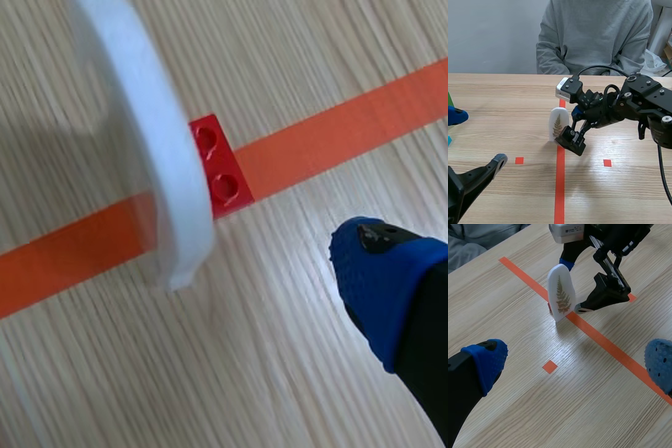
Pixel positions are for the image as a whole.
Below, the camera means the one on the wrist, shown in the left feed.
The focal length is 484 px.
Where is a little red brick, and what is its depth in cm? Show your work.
Position in the image: (218, 166)
Opposite edges: (198, 120), (235, 209)
Apparent size = √((235 - 198)² + (209 - 120)²) = 96 px
Physical size ≈ 3.5 cm
Distance from the camera = focal length × physical size / apparent size = 484 × 3.5 / 96 = 17.6 cm
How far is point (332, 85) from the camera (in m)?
0.181
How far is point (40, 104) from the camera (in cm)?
17.5
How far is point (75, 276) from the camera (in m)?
0.170
